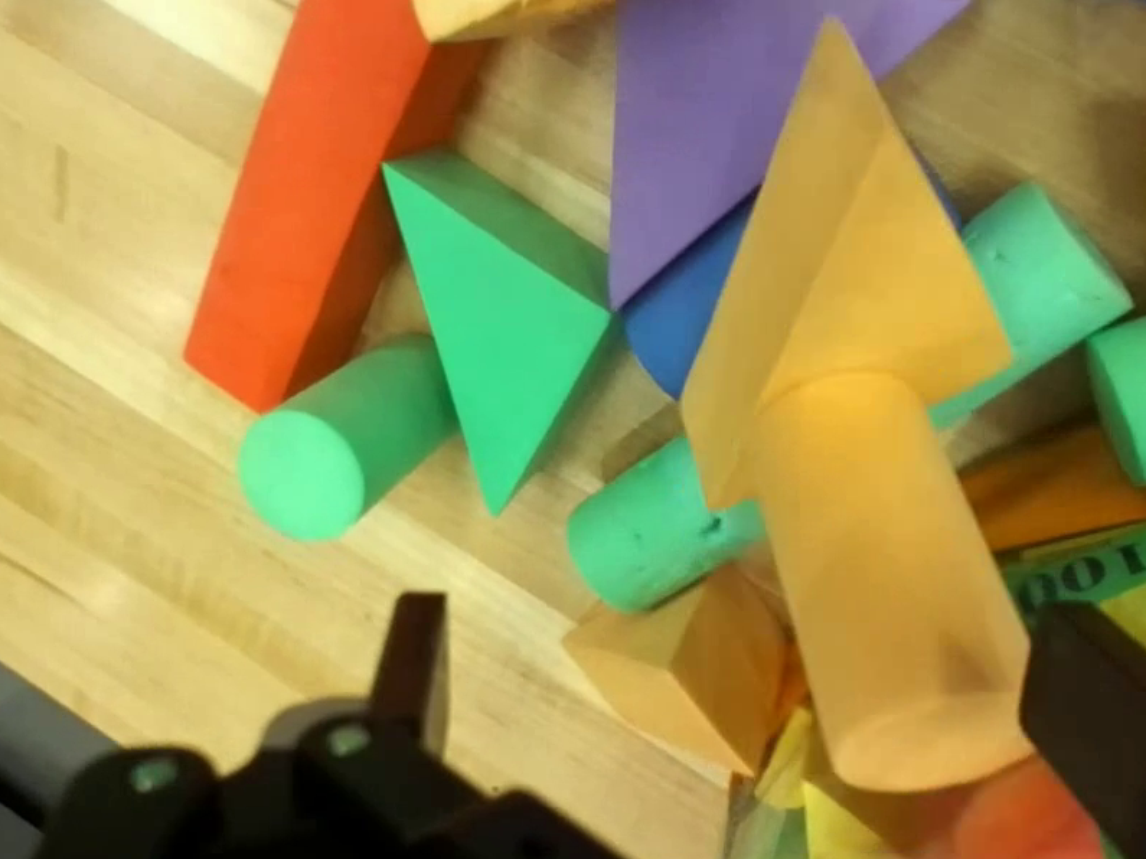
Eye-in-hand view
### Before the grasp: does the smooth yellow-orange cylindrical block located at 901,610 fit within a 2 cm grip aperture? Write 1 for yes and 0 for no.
0

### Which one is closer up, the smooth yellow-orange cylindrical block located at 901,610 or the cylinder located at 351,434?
smooth yellow-orange cylindrical block

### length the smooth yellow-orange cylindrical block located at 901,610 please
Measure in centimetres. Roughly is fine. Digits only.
8

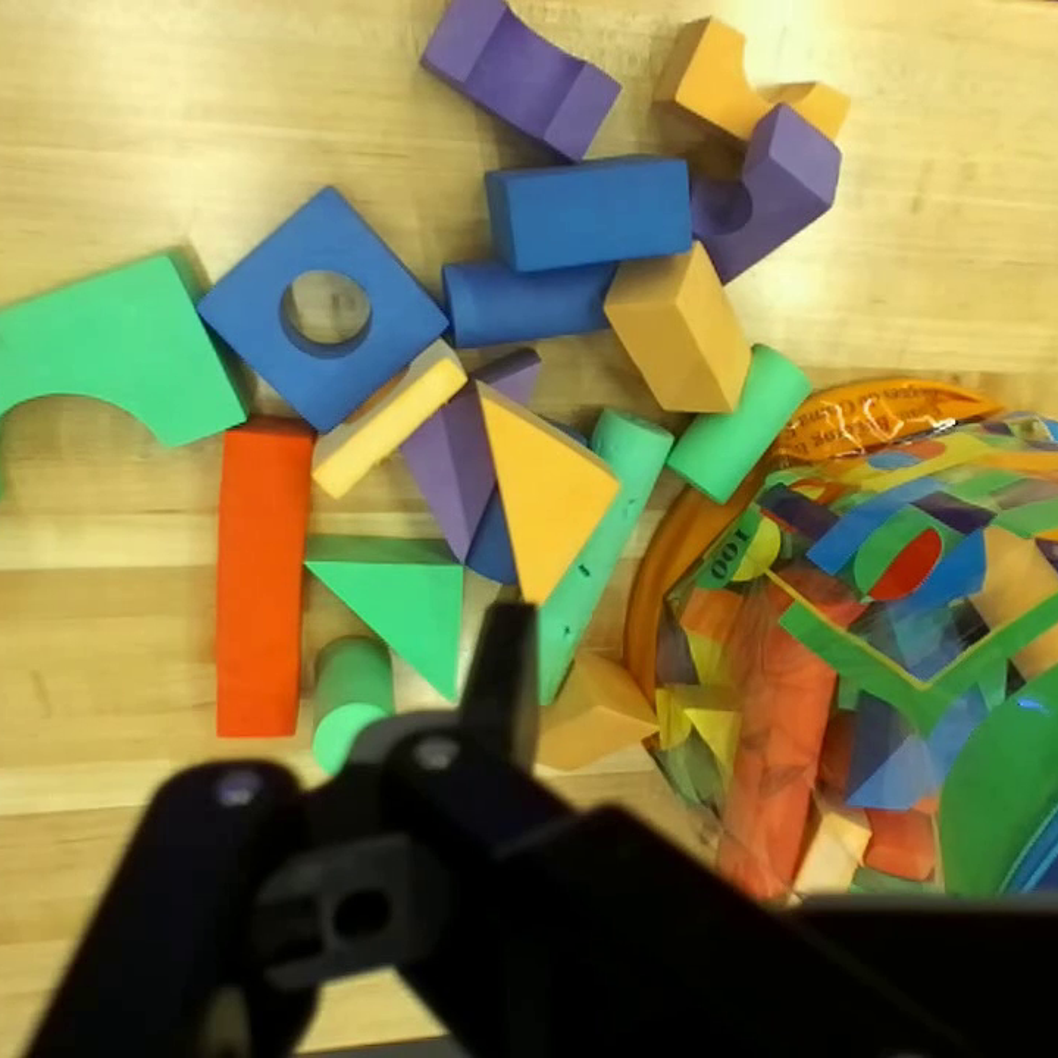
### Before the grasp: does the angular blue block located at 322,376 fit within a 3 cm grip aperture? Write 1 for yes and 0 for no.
0

